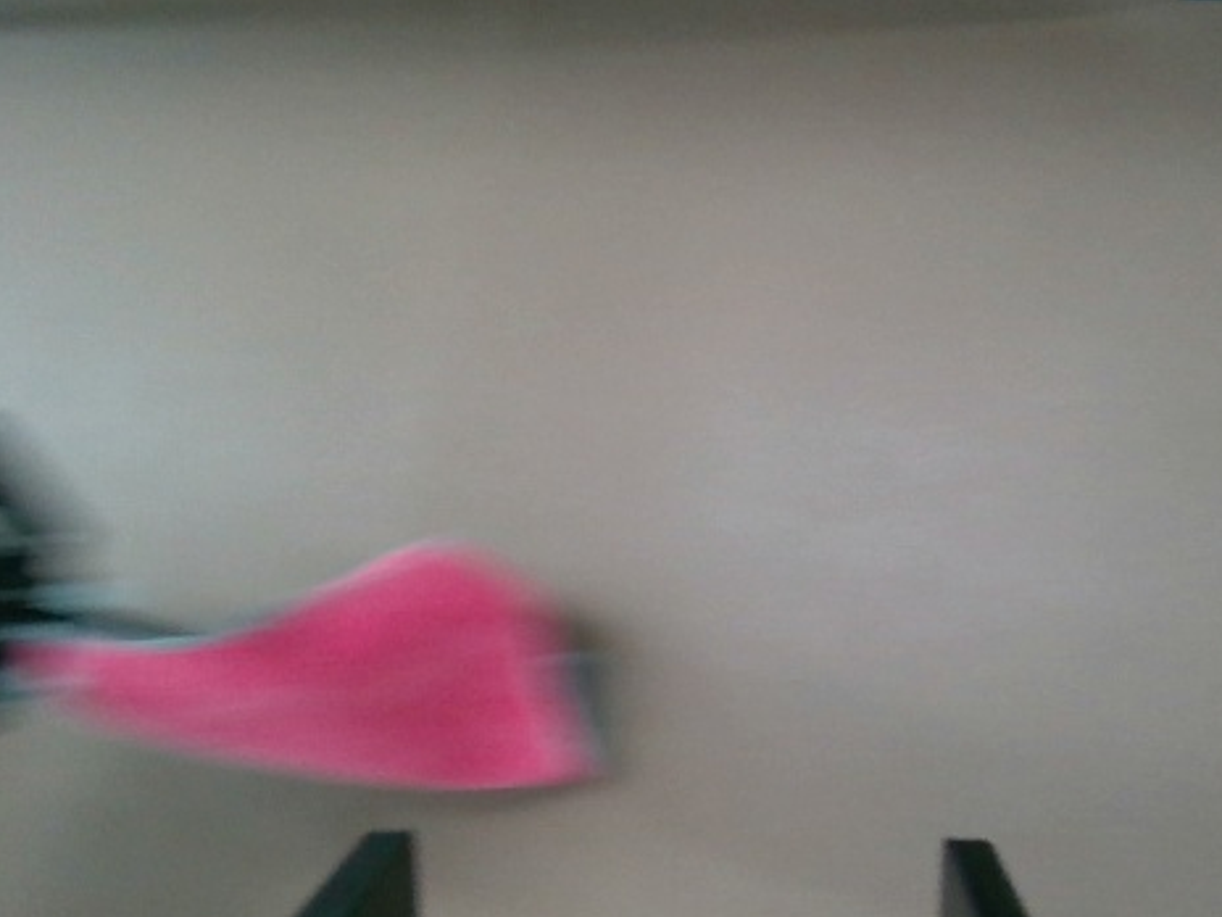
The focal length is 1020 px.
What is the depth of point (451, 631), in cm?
46.4
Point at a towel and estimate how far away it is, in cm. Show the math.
Pixel: (380, 667)
Edge pixels: (17, 667), (599, 667)
Size in pixels = 599 - 17 = 582 px
Actual size ≈ 25.7 cm
Depth = focal length × actual size / size in pixels = 1020 × 25.7 / 582 = 45.0 cm
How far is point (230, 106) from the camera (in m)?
0.708
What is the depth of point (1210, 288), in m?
0.485
